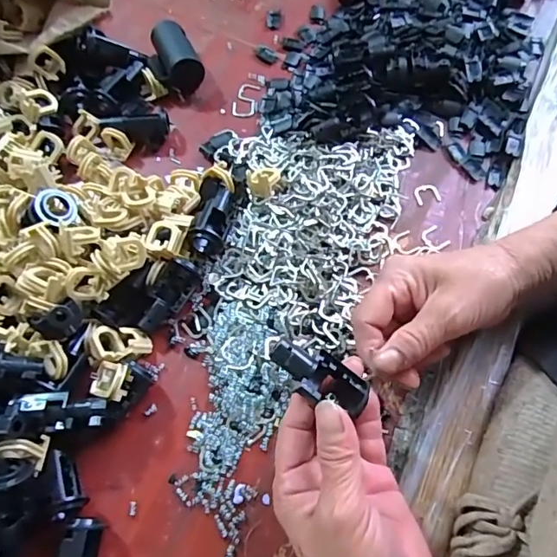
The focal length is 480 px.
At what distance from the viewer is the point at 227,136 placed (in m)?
0.414

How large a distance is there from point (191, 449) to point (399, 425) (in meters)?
0.133

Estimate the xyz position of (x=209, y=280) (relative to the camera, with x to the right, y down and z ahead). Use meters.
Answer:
(-0.049, 0.001, 0.354)

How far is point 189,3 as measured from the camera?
0.490 meters

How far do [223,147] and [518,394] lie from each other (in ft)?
0.950

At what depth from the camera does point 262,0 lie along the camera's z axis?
0.491 meters

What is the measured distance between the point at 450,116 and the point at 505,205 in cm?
10.4

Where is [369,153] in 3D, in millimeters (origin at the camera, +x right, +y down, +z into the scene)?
(74, -101, 389)

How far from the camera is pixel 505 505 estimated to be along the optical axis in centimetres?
24.1

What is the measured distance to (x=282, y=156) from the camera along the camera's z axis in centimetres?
39.3

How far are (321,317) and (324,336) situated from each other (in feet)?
0.043

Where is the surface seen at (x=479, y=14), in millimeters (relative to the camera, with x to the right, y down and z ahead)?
(191, -251, 446)

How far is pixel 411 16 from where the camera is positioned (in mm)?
454

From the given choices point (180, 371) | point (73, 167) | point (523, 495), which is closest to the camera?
point (523, 495)

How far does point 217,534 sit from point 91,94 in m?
0.348

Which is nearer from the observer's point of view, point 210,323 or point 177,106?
point 210,323

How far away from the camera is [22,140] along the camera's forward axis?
0.390 metres

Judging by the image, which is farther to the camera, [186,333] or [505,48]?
[505,48]

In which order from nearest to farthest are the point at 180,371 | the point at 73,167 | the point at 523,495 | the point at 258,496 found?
the point at 523,495 → the point at 258,496 → the point at 180,371 → the point at 73,167

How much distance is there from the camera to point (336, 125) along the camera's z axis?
38.3 cm

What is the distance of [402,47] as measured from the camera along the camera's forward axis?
42.2cm

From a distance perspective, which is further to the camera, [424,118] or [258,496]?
[424,118]

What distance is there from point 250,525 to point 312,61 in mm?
381
